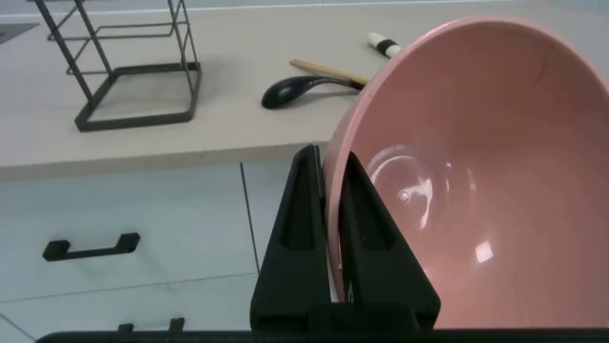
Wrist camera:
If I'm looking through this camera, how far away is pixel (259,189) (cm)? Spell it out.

thirty-five centimetres

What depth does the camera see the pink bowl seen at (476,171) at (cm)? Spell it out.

seventeen centimetres

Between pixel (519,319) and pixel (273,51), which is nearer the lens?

pixel (519,319)

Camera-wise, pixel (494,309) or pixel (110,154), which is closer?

pixel (494,309)

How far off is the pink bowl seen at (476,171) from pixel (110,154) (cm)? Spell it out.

thirty centimetres

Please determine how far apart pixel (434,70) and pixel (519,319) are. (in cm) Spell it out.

twelve centimetres

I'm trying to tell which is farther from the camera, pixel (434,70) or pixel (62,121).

pixel (62,121)

